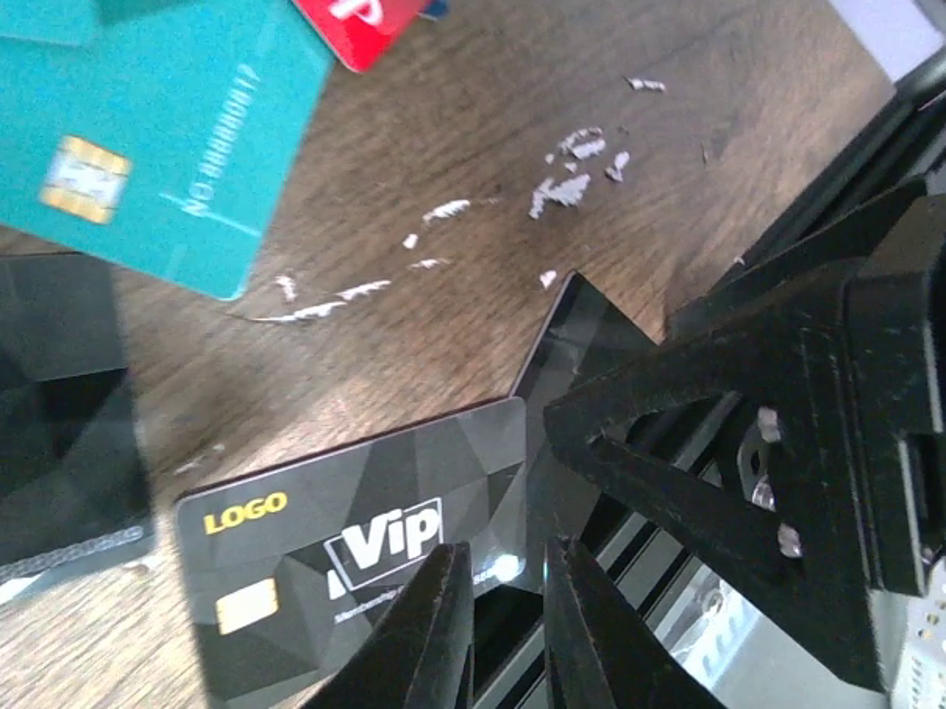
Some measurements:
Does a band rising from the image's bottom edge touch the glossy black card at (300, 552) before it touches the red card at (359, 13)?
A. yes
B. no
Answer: A. yes
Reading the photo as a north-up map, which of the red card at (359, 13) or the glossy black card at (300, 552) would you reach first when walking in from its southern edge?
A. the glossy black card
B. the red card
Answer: A. the glossy black card
